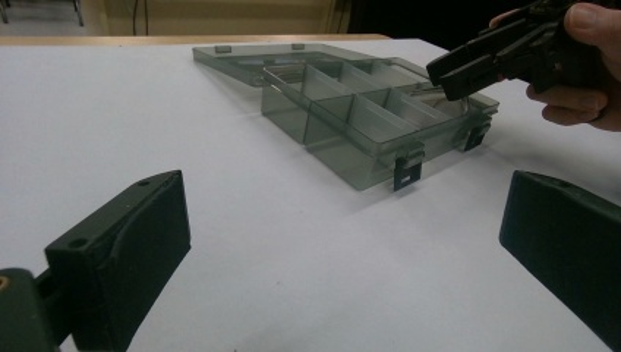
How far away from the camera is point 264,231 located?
0.585ft

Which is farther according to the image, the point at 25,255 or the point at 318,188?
the point at 318,188

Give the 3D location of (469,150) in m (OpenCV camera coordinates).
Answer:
(0.151, -0.025, 0.300)

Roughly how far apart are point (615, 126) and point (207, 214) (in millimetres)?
355

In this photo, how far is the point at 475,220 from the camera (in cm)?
22.1

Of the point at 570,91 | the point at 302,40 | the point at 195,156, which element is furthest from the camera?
the point at 302,40

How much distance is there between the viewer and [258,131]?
0.26m

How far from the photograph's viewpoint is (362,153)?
20.7 cm

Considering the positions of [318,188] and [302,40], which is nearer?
[318,188]

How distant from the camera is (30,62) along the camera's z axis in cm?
28.1

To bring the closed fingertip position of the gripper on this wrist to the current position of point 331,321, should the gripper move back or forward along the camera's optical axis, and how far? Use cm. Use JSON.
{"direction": "forward", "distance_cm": 3.1}

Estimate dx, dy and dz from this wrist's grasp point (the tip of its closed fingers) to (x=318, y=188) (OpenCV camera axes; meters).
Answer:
(-0.004, 0.006, 0.106)

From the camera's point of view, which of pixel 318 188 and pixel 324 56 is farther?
pixel 324 56

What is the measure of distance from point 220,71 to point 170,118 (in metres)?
0.10

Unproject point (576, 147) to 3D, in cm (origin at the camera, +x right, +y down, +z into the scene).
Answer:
(31.1, -3.4, 36.9)

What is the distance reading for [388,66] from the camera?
1.116ft

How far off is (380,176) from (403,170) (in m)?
0.02

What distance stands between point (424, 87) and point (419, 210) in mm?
154

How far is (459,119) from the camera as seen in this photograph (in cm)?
25.4

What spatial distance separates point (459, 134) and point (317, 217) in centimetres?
16.4

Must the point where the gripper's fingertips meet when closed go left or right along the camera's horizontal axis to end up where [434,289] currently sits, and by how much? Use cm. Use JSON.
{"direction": "right", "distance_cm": 5.5}

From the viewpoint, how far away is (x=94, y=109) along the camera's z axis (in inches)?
9.57

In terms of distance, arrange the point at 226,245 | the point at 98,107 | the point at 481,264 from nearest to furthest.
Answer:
the point at 226,245 → the point at 481,264 → the point at 98,107

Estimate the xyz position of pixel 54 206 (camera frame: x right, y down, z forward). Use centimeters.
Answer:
(-13.3, 1.6, 16.5)

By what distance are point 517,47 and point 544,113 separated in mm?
93

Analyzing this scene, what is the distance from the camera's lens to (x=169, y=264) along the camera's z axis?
0.08 meters

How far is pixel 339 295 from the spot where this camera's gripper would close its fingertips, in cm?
7.0
